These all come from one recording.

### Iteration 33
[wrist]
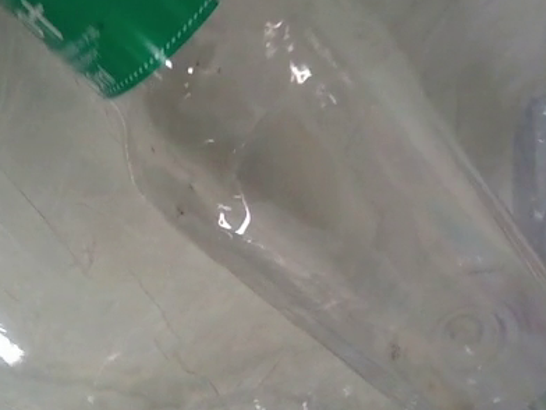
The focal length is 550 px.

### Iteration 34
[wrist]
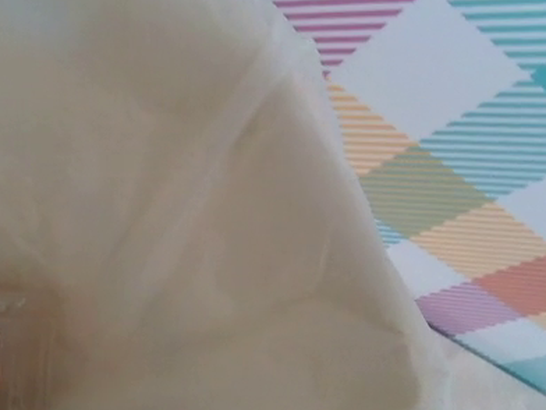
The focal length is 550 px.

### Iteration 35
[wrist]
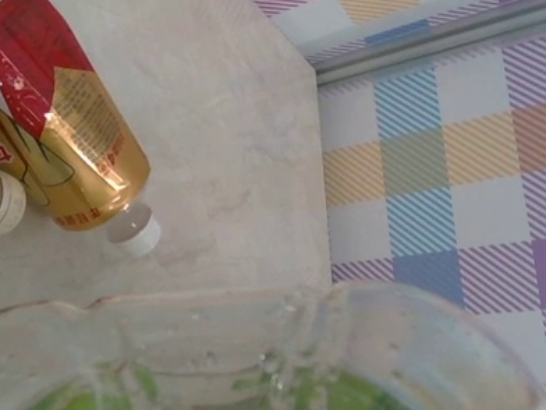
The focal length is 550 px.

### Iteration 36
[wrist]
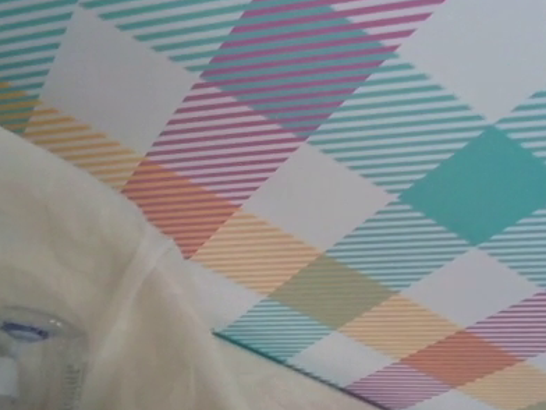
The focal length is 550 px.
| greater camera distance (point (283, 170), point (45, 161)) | Point (283, 170). |
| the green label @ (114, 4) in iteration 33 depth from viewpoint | 90 mm. |
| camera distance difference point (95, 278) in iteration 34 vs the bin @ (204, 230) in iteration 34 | 51 mm. |
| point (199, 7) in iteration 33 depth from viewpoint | 94 mm. |
